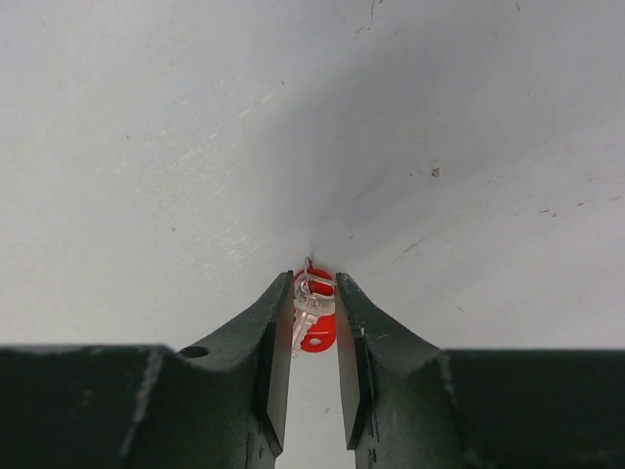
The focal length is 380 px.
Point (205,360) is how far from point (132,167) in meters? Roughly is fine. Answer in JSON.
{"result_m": 0.12}
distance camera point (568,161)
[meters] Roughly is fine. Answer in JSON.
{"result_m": 0.17}
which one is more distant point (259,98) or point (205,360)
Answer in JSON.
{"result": "point (259,98)"}
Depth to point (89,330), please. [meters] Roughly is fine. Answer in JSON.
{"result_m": 0.19}
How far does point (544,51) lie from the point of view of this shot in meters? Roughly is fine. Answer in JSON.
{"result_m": 0.15}
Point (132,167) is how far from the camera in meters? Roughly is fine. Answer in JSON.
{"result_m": 0.16}
